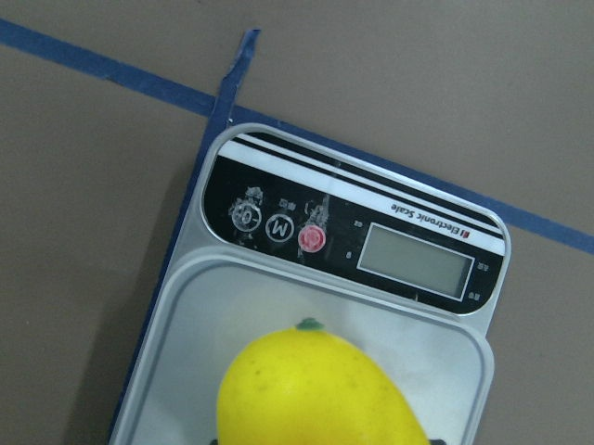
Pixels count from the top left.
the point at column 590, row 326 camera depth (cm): 23.8
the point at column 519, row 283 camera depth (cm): 22.6
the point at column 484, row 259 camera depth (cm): 20.0
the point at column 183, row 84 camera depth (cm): 18.8
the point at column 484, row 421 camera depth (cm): 22.7
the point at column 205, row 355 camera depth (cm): 16.6
